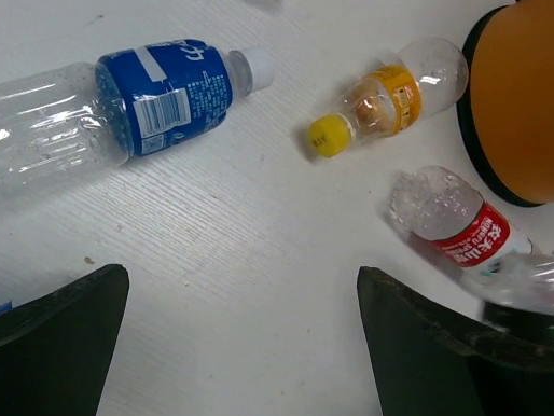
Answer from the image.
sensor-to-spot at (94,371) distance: 11.9 cm
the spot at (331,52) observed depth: 38.5 cm
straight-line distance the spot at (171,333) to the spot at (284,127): 18.7 cm
